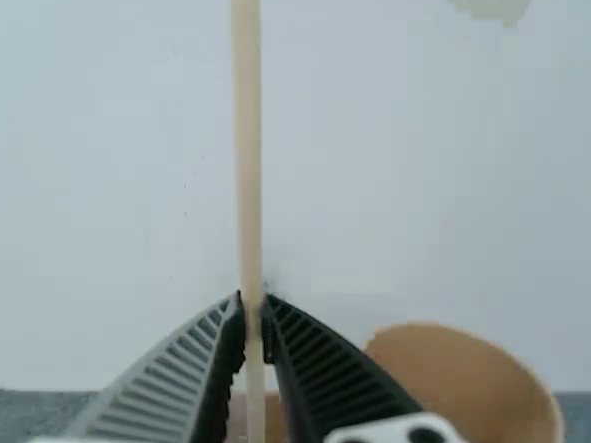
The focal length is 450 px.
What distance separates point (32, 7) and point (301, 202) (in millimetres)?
196

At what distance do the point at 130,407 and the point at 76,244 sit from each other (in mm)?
281

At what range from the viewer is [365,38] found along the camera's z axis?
0.265 metres

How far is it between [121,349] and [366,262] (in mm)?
222

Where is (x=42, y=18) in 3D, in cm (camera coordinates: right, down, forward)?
(-13.9, -11.2, 24.9)

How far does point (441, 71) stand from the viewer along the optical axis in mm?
277

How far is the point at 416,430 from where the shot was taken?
74 millimetres

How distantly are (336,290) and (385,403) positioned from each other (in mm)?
295

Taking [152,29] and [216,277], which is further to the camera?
[216,277]

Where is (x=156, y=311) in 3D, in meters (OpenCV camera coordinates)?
(-0.119, 0.077, 0.386)

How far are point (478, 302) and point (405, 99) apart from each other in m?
0.205

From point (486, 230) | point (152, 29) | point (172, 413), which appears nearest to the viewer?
point (172, 413)

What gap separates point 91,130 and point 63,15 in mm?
66

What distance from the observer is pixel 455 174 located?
31.7 cm

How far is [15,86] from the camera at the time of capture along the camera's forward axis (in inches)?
10.59

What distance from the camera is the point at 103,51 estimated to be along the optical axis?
0.260m

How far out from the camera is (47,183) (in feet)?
0.992

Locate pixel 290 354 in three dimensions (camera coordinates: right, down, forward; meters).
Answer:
(-0.001, 0.030, 0.101)

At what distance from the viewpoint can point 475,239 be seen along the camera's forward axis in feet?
1.166

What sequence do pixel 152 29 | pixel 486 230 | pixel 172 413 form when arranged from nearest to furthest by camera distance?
pixel 172 413, pixel 152 29, pixel 486 230

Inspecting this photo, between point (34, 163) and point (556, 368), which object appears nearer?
point (34, 163)

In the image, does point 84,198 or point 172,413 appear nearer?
point 172,413

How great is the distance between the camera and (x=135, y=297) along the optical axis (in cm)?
37.0
